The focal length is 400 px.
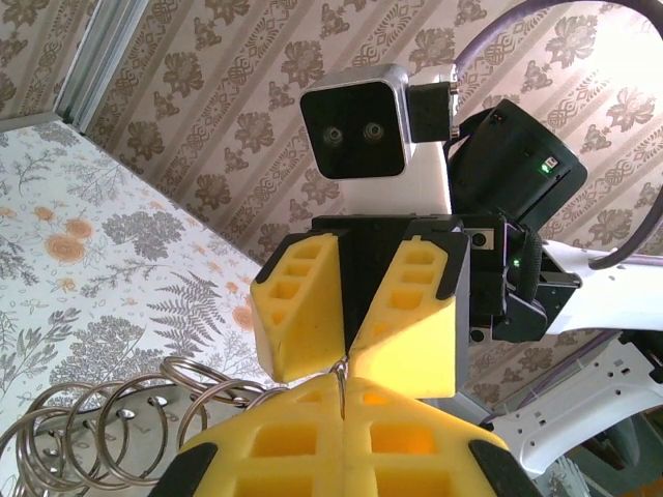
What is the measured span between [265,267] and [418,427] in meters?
0.10

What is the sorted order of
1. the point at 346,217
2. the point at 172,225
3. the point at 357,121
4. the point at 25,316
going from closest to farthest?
the point at 357,121 → the point at 346,217 → the point at 25,316 → the point at 172,225

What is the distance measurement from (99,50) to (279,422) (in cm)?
73.1

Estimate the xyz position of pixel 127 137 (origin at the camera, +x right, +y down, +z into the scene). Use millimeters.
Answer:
(-359, -194, 695)

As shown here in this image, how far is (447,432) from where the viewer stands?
6.6 centimetres

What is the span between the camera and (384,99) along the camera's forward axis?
6.25 inches

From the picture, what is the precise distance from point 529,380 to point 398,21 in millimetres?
736

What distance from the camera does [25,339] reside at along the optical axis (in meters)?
0.36

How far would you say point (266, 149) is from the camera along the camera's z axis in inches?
26.80

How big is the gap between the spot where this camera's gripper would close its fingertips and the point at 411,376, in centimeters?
3.4

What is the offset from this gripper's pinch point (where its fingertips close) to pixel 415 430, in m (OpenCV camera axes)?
(0.012, -0.002, -0.023)

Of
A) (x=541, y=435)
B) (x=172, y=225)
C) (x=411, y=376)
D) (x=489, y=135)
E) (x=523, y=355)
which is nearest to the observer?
(x=411, y=376)

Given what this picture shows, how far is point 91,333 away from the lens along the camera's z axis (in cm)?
40.8

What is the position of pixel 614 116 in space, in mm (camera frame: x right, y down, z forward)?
(426, -202, 608)

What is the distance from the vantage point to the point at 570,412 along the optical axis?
1.468 ft

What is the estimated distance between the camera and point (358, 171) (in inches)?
7.14

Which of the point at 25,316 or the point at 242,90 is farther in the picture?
the point at 242,90

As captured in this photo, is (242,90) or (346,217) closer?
(346,217)

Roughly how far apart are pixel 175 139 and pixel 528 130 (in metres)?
0.62

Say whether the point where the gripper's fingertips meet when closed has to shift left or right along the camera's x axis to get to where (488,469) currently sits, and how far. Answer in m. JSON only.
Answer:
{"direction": "right", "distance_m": 0.020}

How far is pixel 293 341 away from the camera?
5.15 inches

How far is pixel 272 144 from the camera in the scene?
2.218 ft

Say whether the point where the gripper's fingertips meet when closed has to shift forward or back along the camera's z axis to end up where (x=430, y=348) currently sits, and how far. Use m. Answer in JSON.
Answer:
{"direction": "forward", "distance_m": 0.027}

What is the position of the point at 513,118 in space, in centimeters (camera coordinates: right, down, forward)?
(9.9, -7.3, 22.3)

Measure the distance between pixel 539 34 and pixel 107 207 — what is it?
65.3cm

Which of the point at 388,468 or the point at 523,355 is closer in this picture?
the point at 388,468

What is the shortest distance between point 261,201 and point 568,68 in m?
0.53
